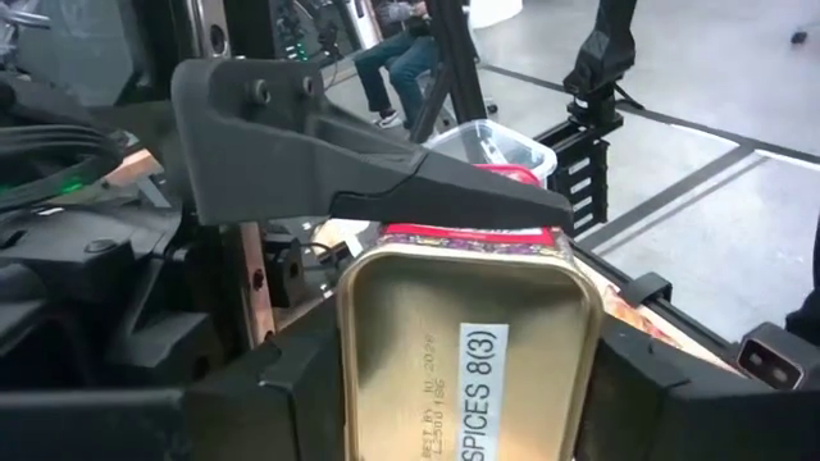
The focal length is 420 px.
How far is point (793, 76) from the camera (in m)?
2.294
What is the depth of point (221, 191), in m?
0.085
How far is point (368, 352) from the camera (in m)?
0.082
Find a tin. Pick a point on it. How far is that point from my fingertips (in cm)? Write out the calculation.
Where the fingertips would meet: pixel (451, 307), depth: about 11.0 cm
Tin: pixel (470, 305), depth: about 7.7 cm
Ahead = object depth - fingertip depth = 7.7 - 11.0 = -3.3 cm
Right of the fingertips: about 0.1 cm
Down from the fingertips: about -0.6 cm
Distance = sqrt(ahead^2 + right^2 + down^2) = sqrt((-3.3)^2 + 0.1^2 + (-0.6)^2) = 3.4 cm
